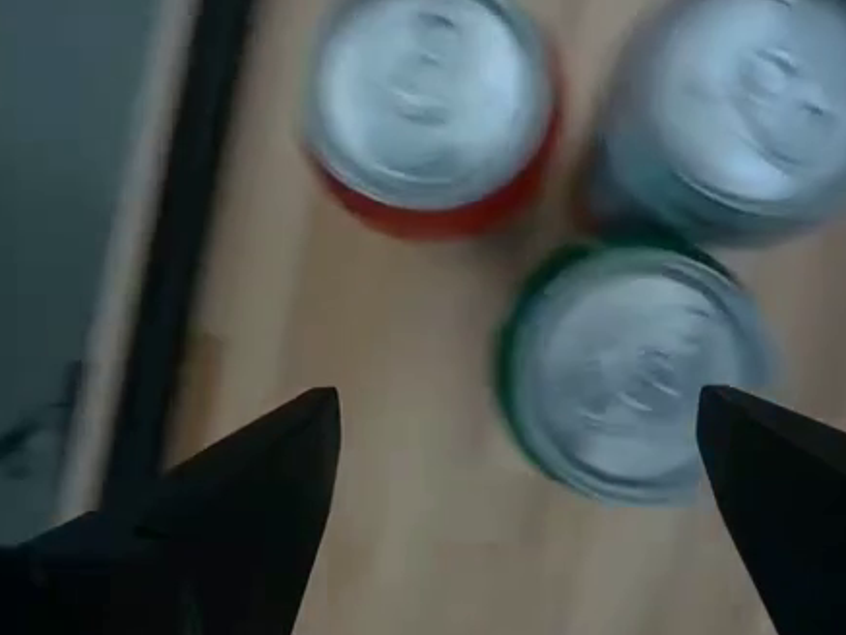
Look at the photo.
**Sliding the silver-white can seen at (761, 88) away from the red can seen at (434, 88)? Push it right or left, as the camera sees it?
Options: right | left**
right

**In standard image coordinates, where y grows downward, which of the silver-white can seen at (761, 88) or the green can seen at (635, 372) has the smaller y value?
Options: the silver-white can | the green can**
the silver-white can

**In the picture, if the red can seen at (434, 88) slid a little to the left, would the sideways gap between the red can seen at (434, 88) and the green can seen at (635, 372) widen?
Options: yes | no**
yes

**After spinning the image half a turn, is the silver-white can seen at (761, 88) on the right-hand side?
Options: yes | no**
no

